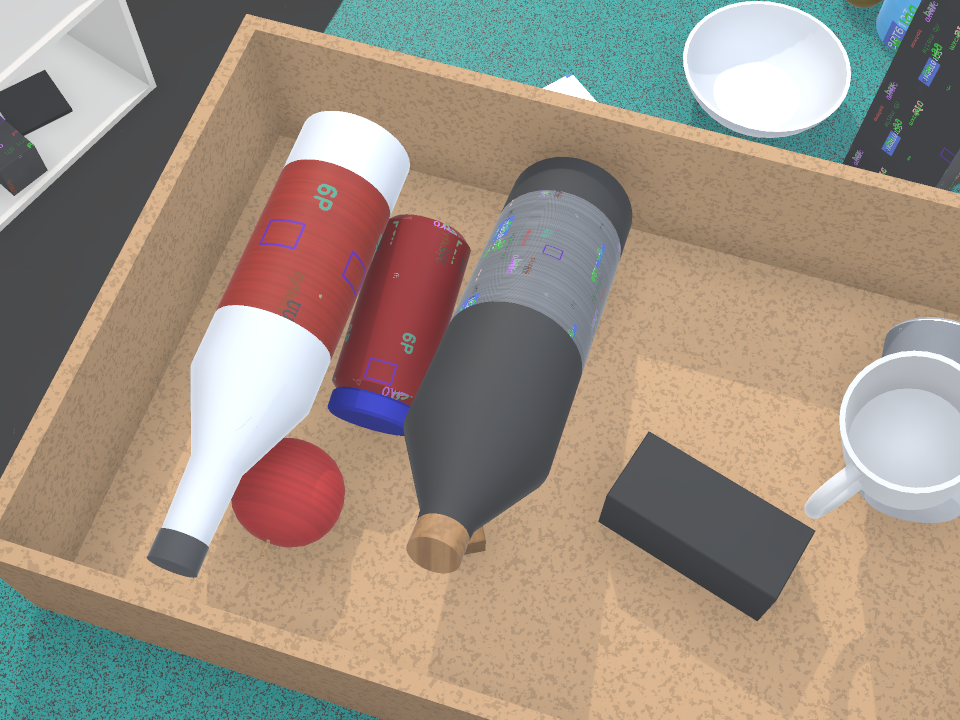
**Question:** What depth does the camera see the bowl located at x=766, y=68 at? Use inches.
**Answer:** 36.9

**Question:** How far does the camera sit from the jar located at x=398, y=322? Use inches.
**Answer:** 29.5

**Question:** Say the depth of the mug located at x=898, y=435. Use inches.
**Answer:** 28.2

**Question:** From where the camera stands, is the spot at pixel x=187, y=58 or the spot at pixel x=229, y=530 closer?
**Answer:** spot at pixel x=229, y=530

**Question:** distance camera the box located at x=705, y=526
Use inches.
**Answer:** 28.0

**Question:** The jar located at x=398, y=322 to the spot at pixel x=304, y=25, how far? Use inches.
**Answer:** 61.8

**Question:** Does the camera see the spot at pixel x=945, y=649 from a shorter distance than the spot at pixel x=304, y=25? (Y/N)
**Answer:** Y.

